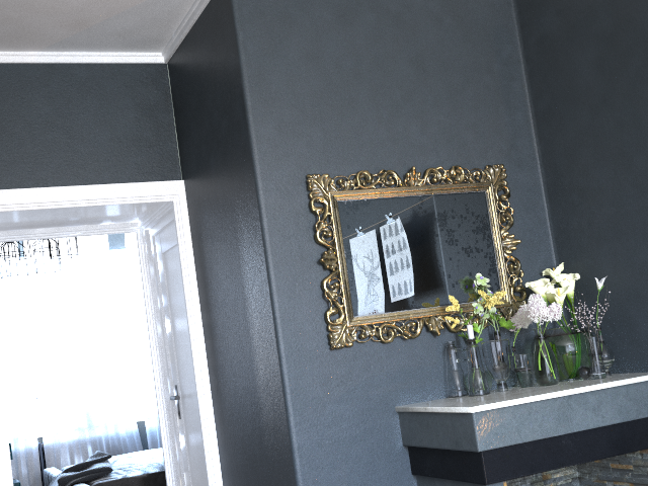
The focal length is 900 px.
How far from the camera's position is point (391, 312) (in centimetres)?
399

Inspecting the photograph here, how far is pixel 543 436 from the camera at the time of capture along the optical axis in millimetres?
3506

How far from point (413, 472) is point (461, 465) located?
41cm

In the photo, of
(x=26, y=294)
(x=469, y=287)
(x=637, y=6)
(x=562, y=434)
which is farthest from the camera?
(x=26, y=294)

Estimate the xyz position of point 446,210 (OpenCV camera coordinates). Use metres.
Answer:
(0.57, -0.15, 4.19)

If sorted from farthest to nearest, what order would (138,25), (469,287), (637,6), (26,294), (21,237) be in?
(26,294) > (21,237) > (138,25) > (469,287) > (637,6)

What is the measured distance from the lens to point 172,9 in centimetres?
441

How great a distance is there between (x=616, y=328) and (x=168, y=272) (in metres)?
2.68

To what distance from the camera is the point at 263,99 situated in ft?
12.9

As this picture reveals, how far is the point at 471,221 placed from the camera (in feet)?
13.9

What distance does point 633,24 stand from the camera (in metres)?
3.85

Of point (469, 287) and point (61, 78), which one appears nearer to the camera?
point (469, 287)

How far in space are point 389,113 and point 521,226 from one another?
86cm

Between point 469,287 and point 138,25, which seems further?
point 138,25

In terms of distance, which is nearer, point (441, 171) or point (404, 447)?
point (404, 447)

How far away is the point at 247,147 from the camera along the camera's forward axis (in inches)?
155

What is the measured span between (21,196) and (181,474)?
202 centimetres

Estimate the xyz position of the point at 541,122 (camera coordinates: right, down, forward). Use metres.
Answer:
(1.07, -0.59, 4.44)

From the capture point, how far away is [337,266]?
3.90 m

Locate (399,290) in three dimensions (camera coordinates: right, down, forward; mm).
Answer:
(338, 212, 4023)

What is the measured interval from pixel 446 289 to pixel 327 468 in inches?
38.7

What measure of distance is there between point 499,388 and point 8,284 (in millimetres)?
6178

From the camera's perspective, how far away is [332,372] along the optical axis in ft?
12.6
